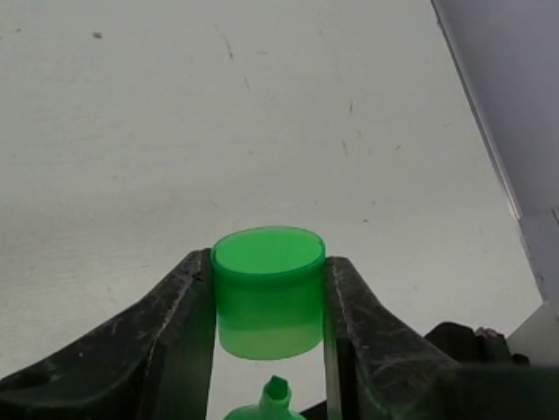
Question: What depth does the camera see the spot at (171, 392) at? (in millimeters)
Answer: 88 mm or so.

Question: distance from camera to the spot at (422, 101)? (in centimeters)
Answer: It's 63.1 cm away.

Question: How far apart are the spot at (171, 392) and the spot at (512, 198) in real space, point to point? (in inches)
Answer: That's roughly 25.0 in.

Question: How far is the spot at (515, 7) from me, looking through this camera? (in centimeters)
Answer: Maybe 67.2 cm.

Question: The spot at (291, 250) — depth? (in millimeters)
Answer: Approximately 140 mm.

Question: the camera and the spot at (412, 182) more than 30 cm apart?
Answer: yes

